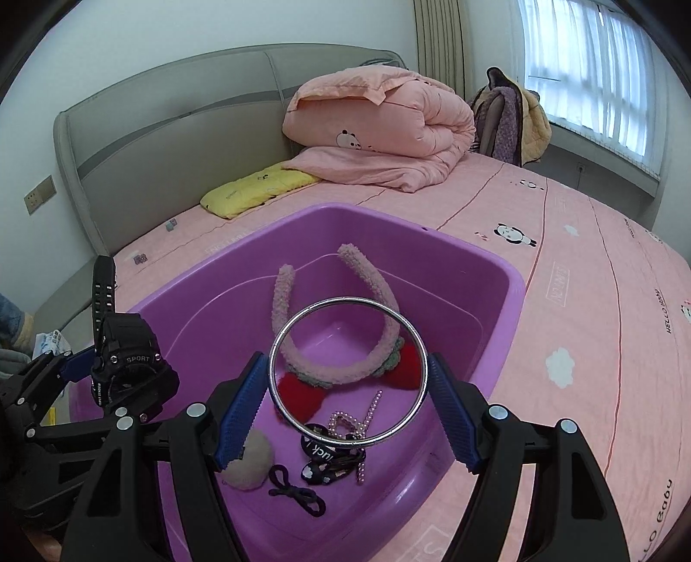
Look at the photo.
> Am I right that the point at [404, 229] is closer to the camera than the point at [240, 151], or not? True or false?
true
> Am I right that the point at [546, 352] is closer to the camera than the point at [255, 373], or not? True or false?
false
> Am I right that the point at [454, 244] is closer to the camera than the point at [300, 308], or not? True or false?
true
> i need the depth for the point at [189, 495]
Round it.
4 centimeters
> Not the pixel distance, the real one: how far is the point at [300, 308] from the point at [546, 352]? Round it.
39 centimeters
